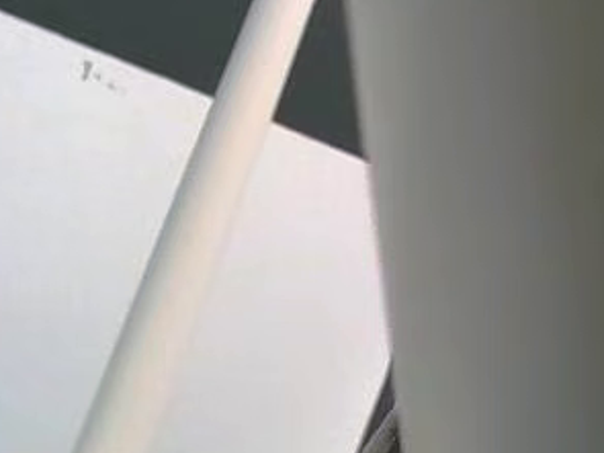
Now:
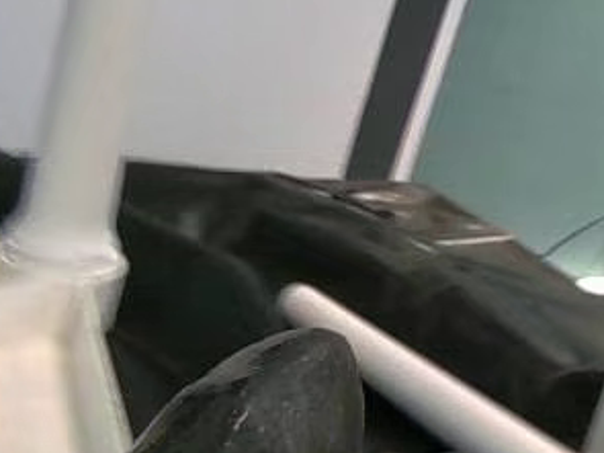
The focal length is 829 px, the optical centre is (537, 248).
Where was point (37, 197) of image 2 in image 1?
out of view
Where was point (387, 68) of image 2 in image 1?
[391, 395]
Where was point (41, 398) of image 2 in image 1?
out of view
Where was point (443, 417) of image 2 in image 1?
out of view
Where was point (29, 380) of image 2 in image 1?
out of view
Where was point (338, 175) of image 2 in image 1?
out of view
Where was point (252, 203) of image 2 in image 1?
out of view
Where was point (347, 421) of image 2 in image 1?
on the gripper
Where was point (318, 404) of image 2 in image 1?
on the gripper
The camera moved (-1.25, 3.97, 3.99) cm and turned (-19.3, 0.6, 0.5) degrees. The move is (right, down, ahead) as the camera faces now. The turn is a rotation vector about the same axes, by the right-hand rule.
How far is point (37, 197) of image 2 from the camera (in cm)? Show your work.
Same point in image 1: out of view, so can't triangulate
Depth ≈ 34.7 cm
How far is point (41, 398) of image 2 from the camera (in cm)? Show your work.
Same point in image 1: out of view, so can't triangulate
Depth ≈ 30.6 cm
